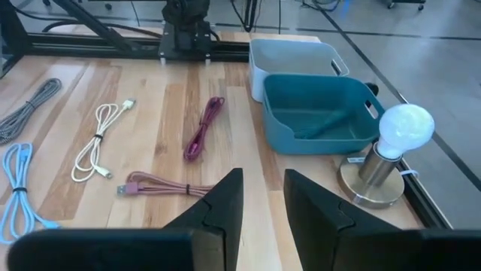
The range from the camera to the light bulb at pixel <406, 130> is twenty-nine centimetres.
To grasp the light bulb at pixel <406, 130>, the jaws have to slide right.
